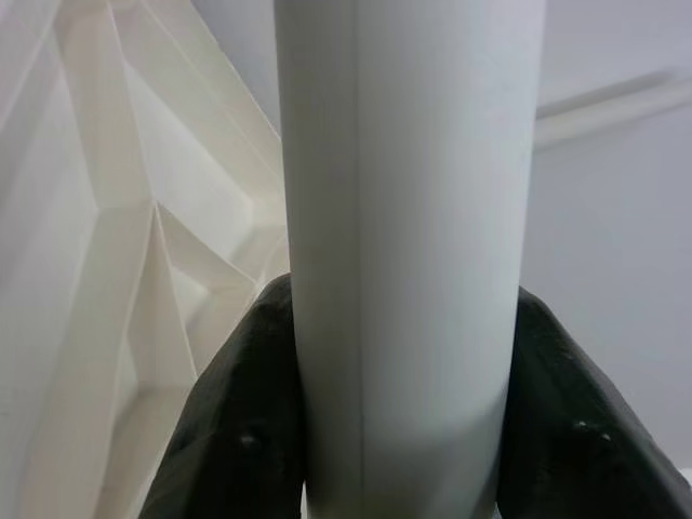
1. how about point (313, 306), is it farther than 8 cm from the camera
No.
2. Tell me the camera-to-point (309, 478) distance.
6.8 cm.
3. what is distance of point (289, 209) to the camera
6.2 cm.
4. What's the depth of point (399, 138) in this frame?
5.3 cm.
